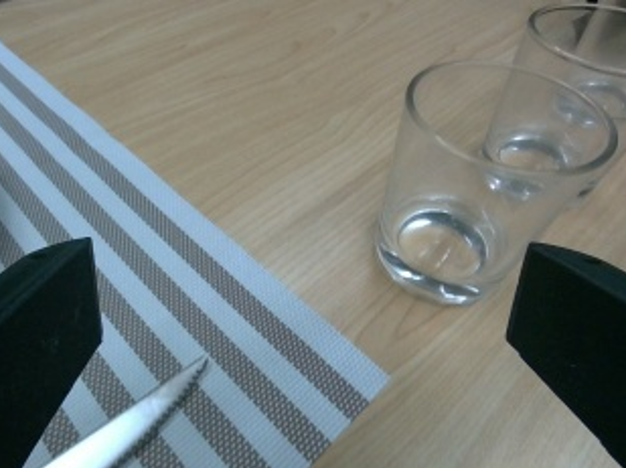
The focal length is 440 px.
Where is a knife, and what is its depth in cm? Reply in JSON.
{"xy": [126, 426], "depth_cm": 16.4}
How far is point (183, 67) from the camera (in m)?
0.343
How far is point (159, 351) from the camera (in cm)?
18.8
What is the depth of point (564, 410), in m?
0.173
